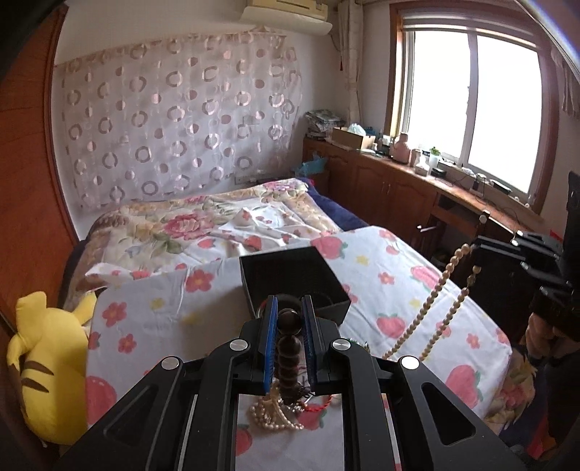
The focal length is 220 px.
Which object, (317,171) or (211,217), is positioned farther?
(317,171)

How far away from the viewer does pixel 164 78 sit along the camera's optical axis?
122.0 centimetres

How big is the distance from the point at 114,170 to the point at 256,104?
1.421 metres

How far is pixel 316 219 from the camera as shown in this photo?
113.4cm

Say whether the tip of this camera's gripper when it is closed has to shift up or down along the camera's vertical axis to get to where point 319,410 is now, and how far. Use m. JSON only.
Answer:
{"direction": "down", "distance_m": 0.154}

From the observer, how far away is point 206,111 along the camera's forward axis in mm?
1577

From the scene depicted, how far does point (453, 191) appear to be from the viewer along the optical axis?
106.4cm

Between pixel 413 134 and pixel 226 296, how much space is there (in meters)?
2.105

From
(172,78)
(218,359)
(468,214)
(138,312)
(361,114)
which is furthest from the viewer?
(361,114)

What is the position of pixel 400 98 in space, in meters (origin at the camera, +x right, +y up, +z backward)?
(1.013, 1.365, -1.530)

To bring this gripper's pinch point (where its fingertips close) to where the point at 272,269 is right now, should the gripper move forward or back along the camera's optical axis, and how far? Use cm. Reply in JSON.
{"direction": "forward", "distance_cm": 22.8}

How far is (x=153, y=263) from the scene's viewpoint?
0.783 metres

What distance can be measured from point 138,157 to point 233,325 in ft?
6.290

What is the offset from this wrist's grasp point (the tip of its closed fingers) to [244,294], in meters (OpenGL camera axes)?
(-0.074, -0.043, -0.220)

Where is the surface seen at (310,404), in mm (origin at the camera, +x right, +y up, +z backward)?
(24, -184, -212)

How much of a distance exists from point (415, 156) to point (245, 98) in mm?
1527

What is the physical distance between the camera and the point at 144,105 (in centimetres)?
126.7

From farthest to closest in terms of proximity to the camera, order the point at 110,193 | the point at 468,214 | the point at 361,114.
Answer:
1. the point at 361,114
2. the point at 110,193
3. the point at 468,214

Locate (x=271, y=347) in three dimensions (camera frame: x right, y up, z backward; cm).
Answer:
(-0.7, -4.0, -8.3)

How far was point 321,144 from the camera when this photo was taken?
1967 mm

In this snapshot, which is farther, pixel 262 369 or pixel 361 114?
pixel 361 114

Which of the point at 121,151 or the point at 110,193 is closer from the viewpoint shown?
the point at 121,151

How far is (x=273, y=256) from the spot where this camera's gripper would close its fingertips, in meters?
0.224

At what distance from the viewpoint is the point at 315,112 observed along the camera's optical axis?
80.05 inches

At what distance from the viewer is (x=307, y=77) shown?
1.789m

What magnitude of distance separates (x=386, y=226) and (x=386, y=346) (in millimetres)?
1464
